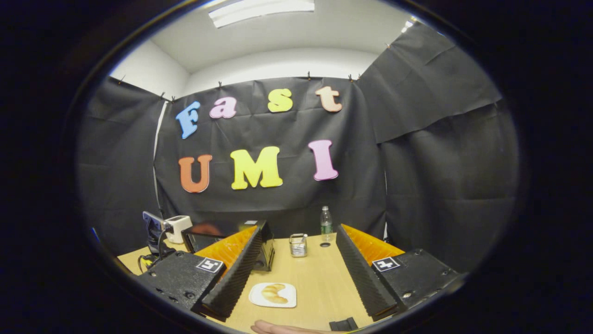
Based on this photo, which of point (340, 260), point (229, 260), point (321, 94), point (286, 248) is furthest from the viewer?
point (321, 94)

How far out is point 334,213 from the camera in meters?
0.94

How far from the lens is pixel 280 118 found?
1.08 meters

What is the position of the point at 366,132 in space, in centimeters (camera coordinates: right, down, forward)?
(53.5, -32.9, 104.4)

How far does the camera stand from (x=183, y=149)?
3.063 feet

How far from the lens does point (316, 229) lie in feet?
3.00

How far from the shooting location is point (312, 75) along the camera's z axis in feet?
4.07

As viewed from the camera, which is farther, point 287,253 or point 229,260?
point 287,253

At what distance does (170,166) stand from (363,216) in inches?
61.21

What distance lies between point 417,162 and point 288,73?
1.47 meters

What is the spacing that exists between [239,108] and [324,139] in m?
0.76

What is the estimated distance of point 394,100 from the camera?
0.75m

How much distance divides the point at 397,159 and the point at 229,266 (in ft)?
3.38

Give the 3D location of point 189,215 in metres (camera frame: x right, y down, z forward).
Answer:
(-0.807, 0.386, 0.848)

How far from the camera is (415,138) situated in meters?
0.64

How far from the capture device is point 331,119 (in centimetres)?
108.6

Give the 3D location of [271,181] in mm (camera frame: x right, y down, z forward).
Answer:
(-177, 86, 977)

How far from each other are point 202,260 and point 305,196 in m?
0.90

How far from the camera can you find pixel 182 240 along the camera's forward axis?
1.884ft

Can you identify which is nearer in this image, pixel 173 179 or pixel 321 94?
pixel 173 179

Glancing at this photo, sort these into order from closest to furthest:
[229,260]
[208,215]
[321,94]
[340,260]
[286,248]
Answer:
1. [229,260]
2. [340,260]
3. [286,248]
4. [208,215]
5. [321,94]

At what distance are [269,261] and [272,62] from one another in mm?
2002
